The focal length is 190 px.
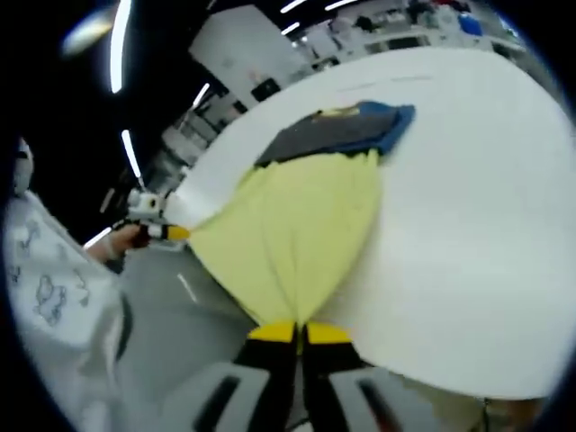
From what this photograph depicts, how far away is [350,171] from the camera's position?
0.667 feet

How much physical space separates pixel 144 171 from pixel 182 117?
2.048m

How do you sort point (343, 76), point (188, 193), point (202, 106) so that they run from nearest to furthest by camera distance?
point (343, 76) < point (188, 193) < point (202, 106)

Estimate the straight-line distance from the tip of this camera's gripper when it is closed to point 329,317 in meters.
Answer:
0.040

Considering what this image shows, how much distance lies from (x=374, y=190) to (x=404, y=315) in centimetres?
12.4

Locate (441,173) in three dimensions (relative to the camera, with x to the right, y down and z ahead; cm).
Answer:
(15.8, -6.6, 15.5)

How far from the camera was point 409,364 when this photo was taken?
0.316 feet

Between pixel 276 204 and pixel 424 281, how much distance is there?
195mm

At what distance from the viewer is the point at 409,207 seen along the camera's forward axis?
0.534 ft

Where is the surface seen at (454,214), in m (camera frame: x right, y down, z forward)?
(0.146, -0.017, 0.129)

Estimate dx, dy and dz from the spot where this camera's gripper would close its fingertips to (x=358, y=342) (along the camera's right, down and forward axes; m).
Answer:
(0.039, 0.034, 0.002)

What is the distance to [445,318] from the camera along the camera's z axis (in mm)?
98

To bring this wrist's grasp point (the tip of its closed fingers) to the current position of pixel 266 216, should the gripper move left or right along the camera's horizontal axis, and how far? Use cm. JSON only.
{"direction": "left", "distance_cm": 5.1}

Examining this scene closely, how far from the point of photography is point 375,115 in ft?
0.795

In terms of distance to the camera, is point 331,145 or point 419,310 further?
point 331,145

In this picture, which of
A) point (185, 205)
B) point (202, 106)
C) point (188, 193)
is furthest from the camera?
point (202, 106)

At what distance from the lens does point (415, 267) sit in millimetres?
134

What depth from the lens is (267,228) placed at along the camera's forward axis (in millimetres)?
230

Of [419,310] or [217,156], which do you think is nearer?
[419,310]

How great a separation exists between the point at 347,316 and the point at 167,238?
38.2 centimetres

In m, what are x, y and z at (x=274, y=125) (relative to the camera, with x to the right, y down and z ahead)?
(-0.077, -0.375, 0.579)

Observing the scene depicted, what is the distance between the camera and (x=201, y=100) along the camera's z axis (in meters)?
3.826

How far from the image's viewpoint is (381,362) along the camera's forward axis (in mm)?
110

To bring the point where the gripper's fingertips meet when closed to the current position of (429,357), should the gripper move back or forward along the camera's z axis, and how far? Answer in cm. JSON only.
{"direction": "back", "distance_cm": 3.8}

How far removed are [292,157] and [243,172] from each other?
0.721ft

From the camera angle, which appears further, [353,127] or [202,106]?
[202,106]

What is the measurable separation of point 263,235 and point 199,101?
5852 mm
